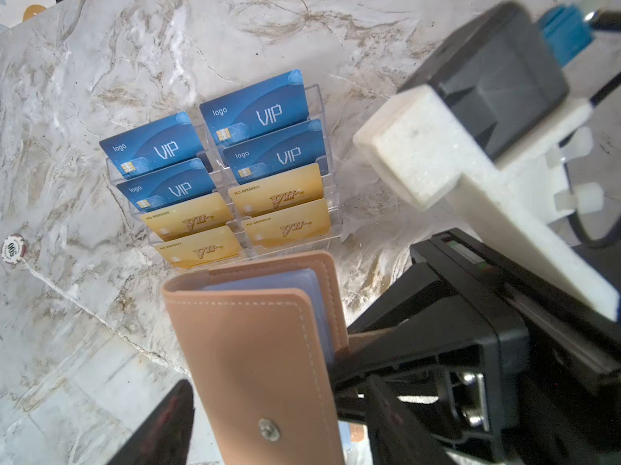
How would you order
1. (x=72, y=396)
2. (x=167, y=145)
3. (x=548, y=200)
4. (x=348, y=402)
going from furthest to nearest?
(x=72, y=396) → (x=167, y=145) → (x=348, y=402) → (x=548, y=200)

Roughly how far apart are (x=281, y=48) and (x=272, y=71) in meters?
0.03

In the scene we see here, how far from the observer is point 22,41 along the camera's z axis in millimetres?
383

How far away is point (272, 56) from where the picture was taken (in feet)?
1.11

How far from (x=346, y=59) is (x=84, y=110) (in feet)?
1.21

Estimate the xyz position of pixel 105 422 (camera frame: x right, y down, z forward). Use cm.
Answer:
(-24.9, 21.5, 28.7)

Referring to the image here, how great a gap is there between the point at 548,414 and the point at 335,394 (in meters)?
0.07

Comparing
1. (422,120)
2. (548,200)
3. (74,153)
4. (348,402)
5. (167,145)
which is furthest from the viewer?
(74,153)

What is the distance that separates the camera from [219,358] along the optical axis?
97 millimetres

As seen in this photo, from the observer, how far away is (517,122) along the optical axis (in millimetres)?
81

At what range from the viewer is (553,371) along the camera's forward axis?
93mm

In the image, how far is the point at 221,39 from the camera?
34.9 centimetres

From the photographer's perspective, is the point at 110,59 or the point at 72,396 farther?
the point at 110,59

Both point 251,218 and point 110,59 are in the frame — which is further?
point 110,59

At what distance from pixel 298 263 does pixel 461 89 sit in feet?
0.24

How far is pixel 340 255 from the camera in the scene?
11.59 inches

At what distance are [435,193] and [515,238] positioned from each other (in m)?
0.03

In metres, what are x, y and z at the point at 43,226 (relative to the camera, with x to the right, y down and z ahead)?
(-0.377, -0.009, 0.333)

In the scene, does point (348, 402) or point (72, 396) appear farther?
point (72, 396)

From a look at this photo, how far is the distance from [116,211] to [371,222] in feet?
1.06

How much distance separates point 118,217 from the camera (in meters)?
0.32

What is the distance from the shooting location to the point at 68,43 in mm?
374

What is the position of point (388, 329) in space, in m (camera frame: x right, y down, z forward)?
(0.033, 0.040, 0.122)
